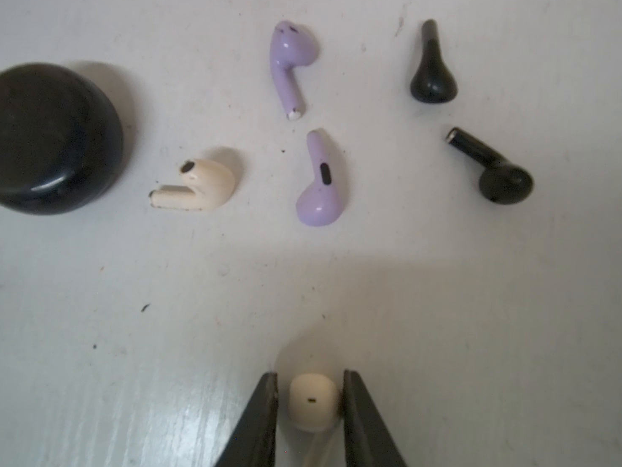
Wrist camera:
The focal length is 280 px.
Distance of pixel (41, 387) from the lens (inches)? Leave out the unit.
3.9

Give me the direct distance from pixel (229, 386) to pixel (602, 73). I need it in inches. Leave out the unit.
7.1

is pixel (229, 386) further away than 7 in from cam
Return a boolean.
False

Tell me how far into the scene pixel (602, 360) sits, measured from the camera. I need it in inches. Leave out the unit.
3.9

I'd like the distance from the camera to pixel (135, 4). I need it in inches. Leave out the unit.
4.5

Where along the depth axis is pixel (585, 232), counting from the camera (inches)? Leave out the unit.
4.1

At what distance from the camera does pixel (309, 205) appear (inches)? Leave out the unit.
3.7

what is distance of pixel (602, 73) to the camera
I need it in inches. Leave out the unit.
4.3

